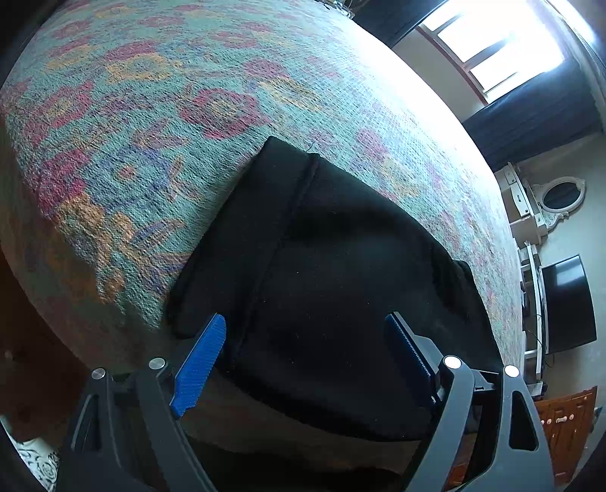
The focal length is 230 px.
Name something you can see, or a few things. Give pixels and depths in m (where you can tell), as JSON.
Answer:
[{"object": "wooden cabinet", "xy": [564, 420]}, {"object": "bright window", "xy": [492, 49]}, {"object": "floral cover", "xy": [171, 114], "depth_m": 0.137}, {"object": "TV", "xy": [564, 303]}]

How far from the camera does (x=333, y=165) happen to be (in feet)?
0.550

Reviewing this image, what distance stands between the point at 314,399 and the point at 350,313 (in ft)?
0.189

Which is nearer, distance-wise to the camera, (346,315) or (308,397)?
(308,397)

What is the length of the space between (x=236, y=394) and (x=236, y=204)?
11.1 centimetres

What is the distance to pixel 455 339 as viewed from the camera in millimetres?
219

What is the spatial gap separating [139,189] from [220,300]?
8.7cm

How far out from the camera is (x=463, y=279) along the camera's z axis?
0.250 m

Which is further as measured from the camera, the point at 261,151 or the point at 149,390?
the point at 261,151

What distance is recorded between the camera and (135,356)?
3.68 inches

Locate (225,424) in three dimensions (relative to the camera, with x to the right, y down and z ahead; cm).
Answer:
(-4.8, 10.3, 10.7)

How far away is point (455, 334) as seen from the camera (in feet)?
0.730

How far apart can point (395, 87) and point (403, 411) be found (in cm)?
69.0

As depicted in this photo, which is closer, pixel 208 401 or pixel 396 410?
pixel 208 401

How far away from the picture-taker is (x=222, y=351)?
0.101 m

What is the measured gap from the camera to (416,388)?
71 mm

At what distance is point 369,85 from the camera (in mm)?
369

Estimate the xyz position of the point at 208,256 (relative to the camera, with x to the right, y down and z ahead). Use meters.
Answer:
(-0.049, 0.001, 0.113)
